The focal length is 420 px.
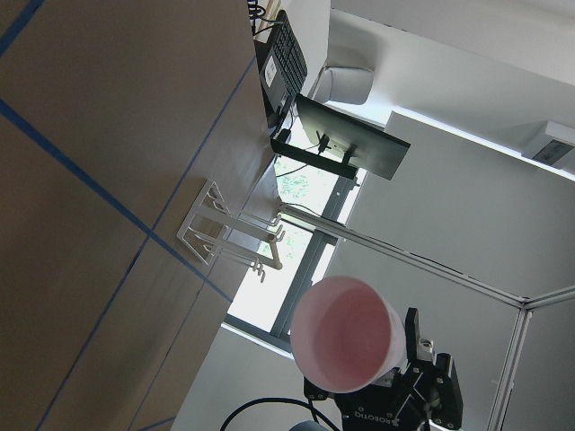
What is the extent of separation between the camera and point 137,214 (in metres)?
0.63

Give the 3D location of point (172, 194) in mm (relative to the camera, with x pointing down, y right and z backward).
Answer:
(-40, -197, -716)

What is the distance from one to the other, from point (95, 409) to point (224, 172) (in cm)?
51.5

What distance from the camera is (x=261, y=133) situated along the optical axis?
3.378 feet

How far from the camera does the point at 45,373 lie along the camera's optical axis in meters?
0.56

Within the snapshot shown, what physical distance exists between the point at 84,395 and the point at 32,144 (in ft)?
1.57

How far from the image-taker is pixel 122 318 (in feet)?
2.35

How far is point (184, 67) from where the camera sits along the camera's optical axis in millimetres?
597

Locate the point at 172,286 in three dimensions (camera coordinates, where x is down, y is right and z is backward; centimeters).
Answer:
(14.5, -24.2, -87.8)

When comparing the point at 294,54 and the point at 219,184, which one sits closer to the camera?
the point at 219,184

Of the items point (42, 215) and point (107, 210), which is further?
point (107, 210)

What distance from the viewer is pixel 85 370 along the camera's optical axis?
66.7cm

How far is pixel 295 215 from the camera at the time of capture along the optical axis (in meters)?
1.52

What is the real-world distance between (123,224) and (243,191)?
499 mm

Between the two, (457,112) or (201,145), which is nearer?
(201,145)

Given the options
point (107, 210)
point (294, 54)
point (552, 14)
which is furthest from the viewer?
point (552, 14)

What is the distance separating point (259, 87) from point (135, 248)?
443 millimetres

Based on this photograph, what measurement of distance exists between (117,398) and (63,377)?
252 mm

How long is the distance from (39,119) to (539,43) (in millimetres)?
2432

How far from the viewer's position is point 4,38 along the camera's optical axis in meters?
0.33

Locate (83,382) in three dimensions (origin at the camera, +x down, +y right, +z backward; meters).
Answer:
(0.265, -0.330, -0.671)

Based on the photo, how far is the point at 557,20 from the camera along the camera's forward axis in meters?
2.13

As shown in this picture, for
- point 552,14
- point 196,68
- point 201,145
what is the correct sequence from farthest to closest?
point 552,14, point 201,145, point 196,68
